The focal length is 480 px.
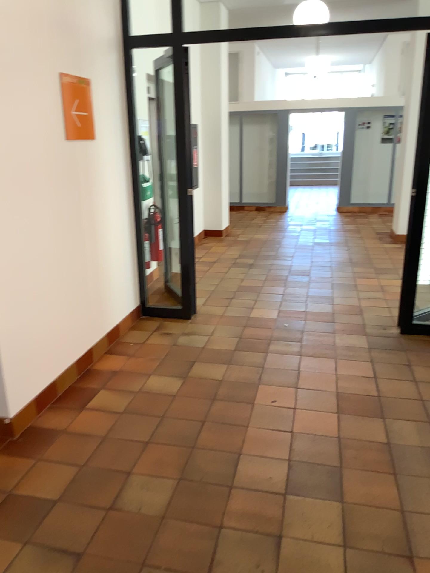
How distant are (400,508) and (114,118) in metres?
3.27

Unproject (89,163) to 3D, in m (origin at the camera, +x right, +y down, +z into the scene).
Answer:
(-0.90, -0.84, 3.43)

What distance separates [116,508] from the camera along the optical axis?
212cm

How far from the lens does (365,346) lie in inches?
147

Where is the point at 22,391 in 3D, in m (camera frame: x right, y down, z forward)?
(-1.10, 0.64, 2.73)

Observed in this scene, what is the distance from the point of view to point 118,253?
160 inches

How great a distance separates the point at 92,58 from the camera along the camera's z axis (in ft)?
11.1

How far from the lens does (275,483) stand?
225 centimetres

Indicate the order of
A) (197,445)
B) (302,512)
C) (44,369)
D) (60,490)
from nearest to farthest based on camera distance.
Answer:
1. (302,512)
2. (60,490)
3. (197,445)
4. (44,369)

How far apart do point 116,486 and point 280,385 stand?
1320 mm

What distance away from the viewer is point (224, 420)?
2773mm

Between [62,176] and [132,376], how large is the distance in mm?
1425

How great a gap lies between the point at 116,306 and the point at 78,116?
1.61 meters

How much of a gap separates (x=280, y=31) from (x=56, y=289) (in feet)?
8.13

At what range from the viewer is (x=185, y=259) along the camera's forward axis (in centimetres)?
426

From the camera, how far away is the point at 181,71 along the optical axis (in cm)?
386

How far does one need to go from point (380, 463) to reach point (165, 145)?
3555 millimetres

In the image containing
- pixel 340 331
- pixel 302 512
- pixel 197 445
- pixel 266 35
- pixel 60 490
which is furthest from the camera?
pixel 340 331

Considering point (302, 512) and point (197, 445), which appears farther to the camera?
point (197, 445)

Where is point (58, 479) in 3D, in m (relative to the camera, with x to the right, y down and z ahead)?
(-0.76, 0.96, 2.31)

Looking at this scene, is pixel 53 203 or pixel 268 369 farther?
pixel 268 369

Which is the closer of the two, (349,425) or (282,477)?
(282,477)

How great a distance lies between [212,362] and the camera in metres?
3.53
